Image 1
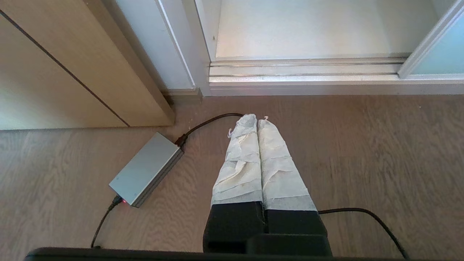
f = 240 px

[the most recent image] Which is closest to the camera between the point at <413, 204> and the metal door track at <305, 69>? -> the point at <413, 204>
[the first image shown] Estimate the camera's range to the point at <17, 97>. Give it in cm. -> 63.4 cm
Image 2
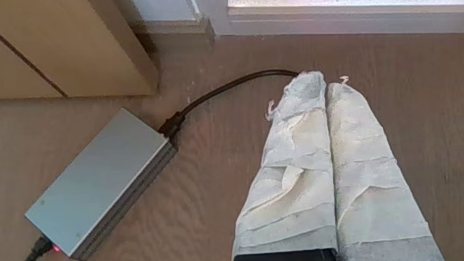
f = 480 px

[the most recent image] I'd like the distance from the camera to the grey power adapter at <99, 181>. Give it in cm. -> 71.5 cm
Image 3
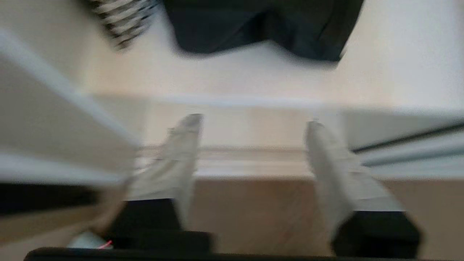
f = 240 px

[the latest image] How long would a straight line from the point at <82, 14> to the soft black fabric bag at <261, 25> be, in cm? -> 26.6 cm
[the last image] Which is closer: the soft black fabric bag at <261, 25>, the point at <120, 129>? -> the soft black fabric bag at <261, 25>
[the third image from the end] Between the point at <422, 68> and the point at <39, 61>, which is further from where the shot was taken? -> the point at <422, 68>
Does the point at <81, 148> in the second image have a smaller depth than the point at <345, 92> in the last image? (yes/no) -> no
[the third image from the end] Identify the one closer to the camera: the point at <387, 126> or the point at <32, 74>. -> the point at <32, 74>
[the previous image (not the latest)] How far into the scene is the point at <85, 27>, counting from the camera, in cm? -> 62.0 cm
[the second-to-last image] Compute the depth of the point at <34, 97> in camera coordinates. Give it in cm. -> 82.7 cm
